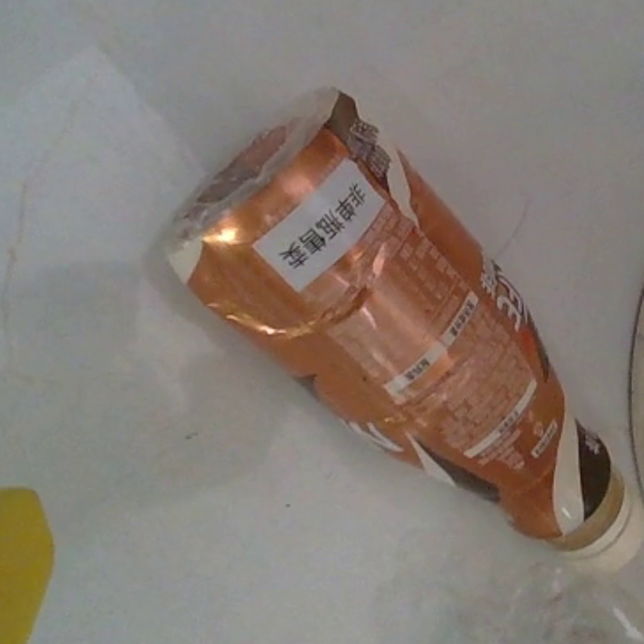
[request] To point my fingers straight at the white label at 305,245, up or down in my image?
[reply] up
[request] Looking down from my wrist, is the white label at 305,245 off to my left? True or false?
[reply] true
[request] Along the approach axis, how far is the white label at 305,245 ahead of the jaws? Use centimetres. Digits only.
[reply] 5.9
